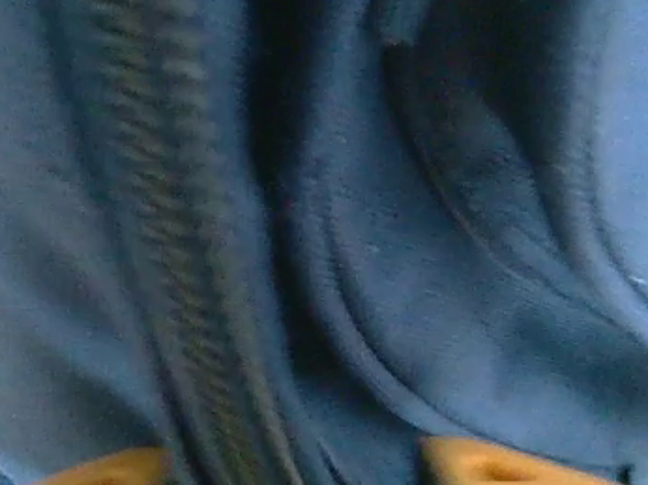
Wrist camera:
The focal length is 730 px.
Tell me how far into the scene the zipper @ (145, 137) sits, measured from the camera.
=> Around 6.8 centimetres
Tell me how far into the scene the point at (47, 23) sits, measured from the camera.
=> Around 6.7 centimetres
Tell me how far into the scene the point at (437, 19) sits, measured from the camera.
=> Around 9.3 centimetres
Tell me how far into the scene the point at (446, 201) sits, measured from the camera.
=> Around 10.8 centimetres
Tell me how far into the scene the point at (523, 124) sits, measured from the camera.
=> Around 10.1 centimetres
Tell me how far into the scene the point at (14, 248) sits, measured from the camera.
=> Around 8.7 centimetres
